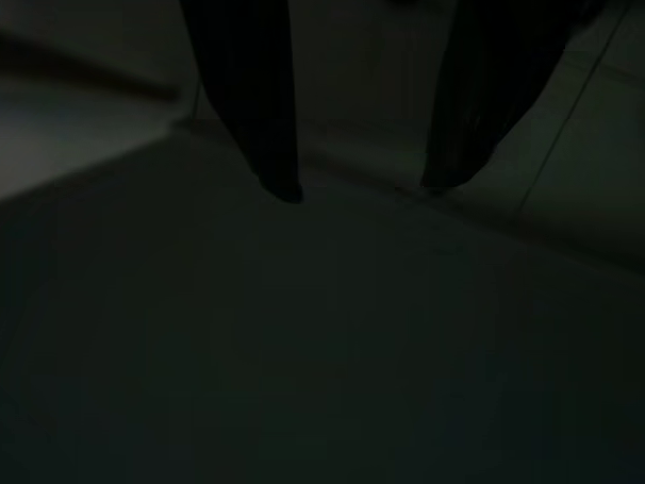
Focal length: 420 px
Prompt: Work out how far the spot at <604, 30> is from the camera's viewpoint.
Response: About 611 millimeters

Prompt: Would you say the spot at <541, 174> lies more than 1000 millimeters from where the camera is?
Response: Nope

Prompt: Which is nearer in depth, the spot at <588, 60> or the spot at <514, 223>?
Response: The spot at <588, 60>

